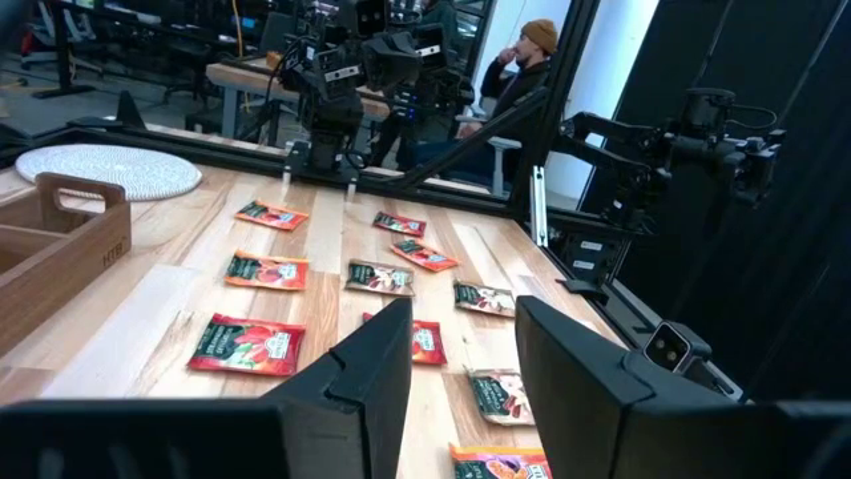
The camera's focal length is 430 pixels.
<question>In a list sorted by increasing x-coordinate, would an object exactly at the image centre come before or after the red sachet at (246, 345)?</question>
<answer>After.</answer>
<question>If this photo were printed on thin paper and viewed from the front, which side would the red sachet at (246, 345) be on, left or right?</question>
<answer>Left.</answer>
